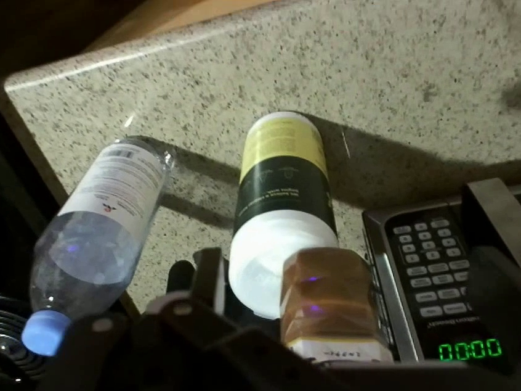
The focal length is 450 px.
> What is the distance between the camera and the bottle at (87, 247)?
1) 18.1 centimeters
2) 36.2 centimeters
2
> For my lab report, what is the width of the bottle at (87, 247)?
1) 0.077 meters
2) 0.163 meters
1
